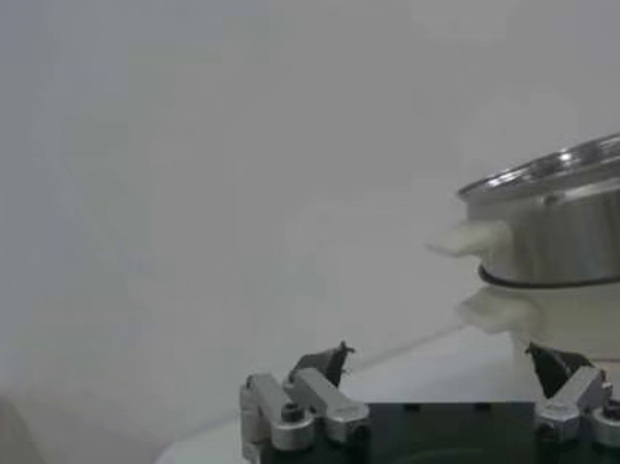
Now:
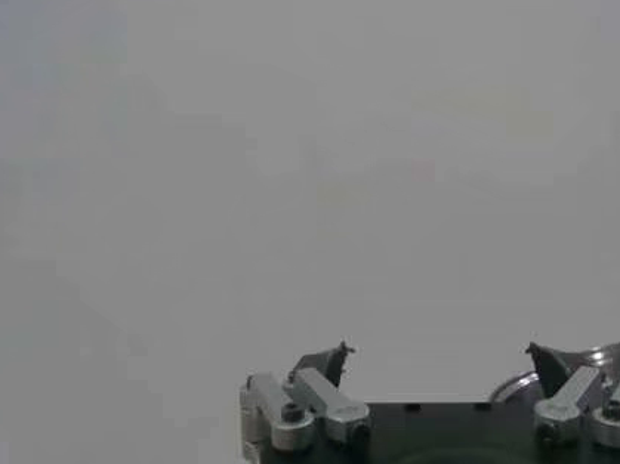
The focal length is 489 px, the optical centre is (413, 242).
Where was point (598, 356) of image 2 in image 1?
[566, 157]
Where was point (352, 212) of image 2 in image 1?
[301, 40]
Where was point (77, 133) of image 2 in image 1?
out of view
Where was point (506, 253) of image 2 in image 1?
[468, 78]
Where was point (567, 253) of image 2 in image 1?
[530, 75]
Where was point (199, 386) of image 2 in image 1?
[165, 236]
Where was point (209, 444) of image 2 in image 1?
[186, 291]
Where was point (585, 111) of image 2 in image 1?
out of view
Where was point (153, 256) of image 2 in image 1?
[88, 102]
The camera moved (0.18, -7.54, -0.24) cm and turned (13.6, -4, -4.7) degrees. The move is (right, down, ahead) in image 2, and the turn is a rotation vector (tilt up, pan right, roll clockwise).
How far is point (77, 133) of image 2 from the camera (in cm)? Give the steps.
Same point in image 1: out of view, so can't triangulate
Depth by eye ≈ 63.4 cm
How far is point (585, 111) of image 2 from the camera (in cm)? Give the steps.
Same point in image 1: out of view, so can't triangulate
Depth by eye ≈ 76.9 cm
